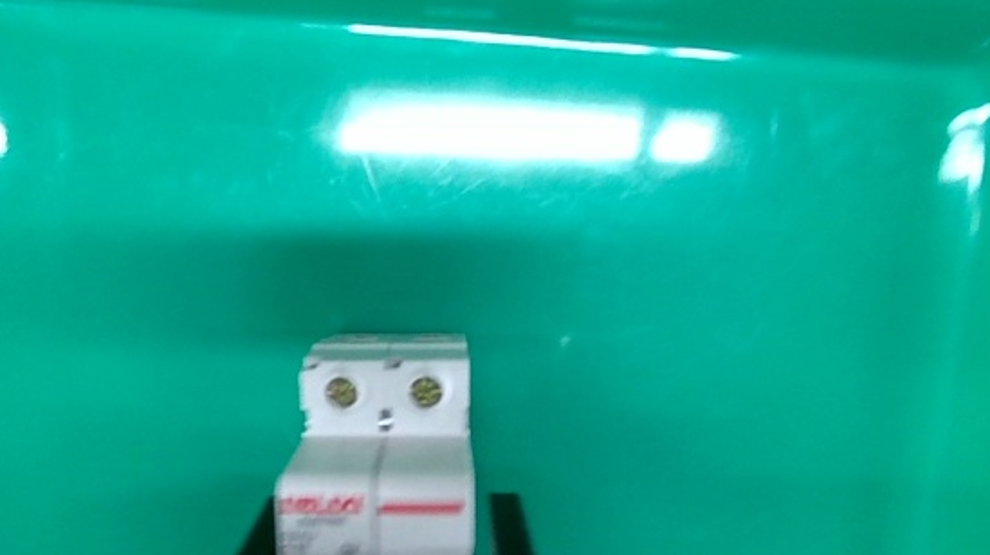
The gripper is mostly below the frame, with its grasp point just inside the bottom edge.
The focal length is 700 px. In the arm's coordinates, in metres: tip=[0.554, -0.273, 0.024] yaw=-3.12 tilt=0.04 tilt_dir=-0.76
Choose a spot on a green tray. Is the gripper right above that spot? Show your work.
Green tray: at (74, 292)
Where the gripper would land: (392, 530)
Error right in the picture ≈ -0.089 m
Error up in the picture ≈ 0.055 m
Picture right, in the arm's axes = (cos(yaw), sin(yaw)) = (cos(-3.12), sin(-3.12)) = (-1.000, -0.022)
Picture up, in the arm's axes = (-sin(yaw), cos(yaw)) = (0.022, -1.000)
Move = error right × picture right + error up × picture up = -0.089 × (-1.000, -0.022) + 0.055 × (0.022, -1.000) = (0.090, -0.053) m
Goal = tip + move = (0.554, -0.273) + (0.090, -0.053) = (0.644, -0.326) m
Distance to move = √(0.090² + (-0.053)²) = 0.104 m
Lined up (within 0.02 m)? 0.104 ≥ 0.02, so no
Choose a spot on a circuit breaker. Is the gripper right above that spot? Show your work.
Circuit breaker: at (381, 507)
Where the gripper would land: (392, 530)
Error right in the picture ≈ 0.001 m
Error up in the picture ≈ 0.022 m
Picture right, in the arm's axes = (cos(yaw), sin(yaw)) = (cos(-3.12), sin(-3.12)) = (-1.000, -0.022)
Picture up, in the arm's axes = (-sin(yaw), cos(yaw)) = (0.022, -1.000)
Move = error right × picture right + error up × picture up = 0.001 × (-1.000, -0.022) + 0.022 × (0.022, -1.000) = (-0.001, -0.022) m
Goal = tip + move = (0.554, -0.273) + (-0.001, -0.022) = (0.553, -0.295) m
Distance to move = √((-0.001)² + (-0.022)²) = 0.022 m
Lined up (within 0.02 m)? 0.022 ≥ 0.02, so no
